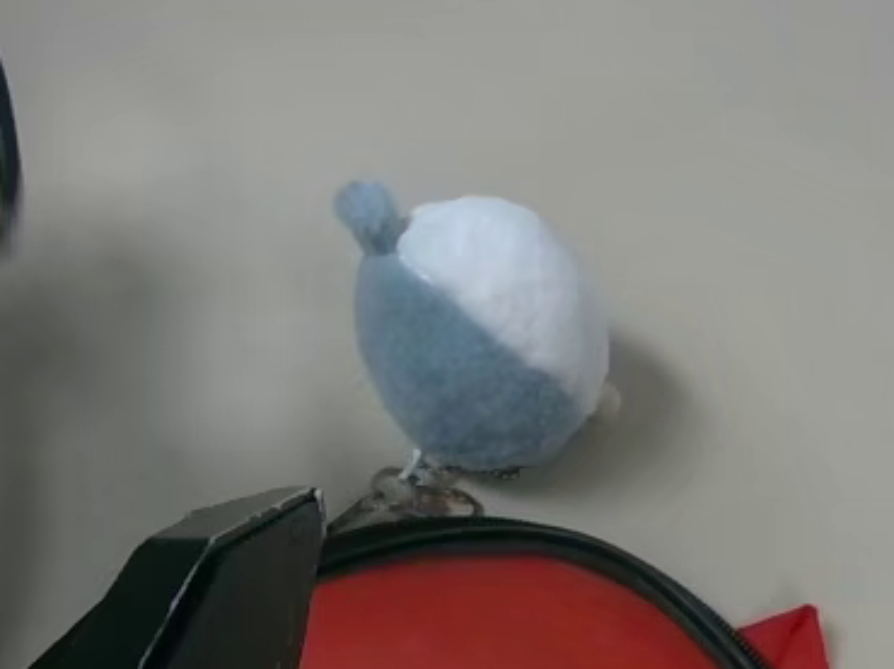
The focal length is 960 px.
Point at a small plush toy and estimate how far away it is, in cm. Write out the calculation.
Location: (482, 327)
Endpoints: (459, 198), (505, 470)
Size in the image = √((505 - 459)² + (470 - 198)²) = 276 px
True size ≈ 7.6 cm
Depth = focal length · true size / size in the image = 960 · 7.6 / 276 = 26.4 cm
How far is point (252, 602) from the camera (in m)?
0.08
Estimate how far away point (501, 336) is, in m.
0.25
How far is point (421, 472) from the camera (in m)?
0.28
